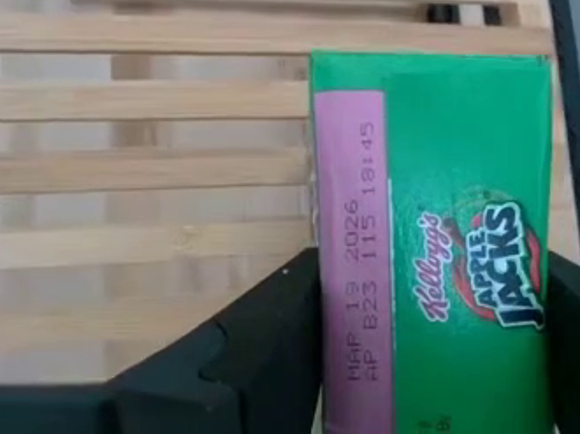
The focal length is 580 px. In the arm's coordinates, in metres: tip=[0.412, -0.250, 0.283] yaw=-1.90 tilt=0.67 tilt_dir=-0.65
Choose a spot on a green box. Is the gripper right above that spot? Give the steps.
Green box: pixel (429, 262)
Going straight down, the gripper lands at: (429, 274)
Offset right in the image ≈ -0.006 m
Offset up in the image ≈ 0.000 m
Image right, in the arm's axes = (cos(yaw), sin(yaw)) = (cos(-1.90), sin(-1.90)) = (-0.323, -0.946)
Image up, in the arm's axes = (-sin(yaw), cos(yaw)) = (0.946, -0.323)
Move = offset right × image right + offset up × image up = -0.006 × (-0.323, -0.946) + 0.000 × (0.946, -0.323) = (0.002, 0.006) m
Target = tip + move = (0.412, -0.250) + (0.002, 0.006) = (0.414, -0.244) m
Distance to move = √(0.002² + 0.006²) = 0.006 m
Lined up (within 0.02 m)? 0.006 < 0.02, so yes
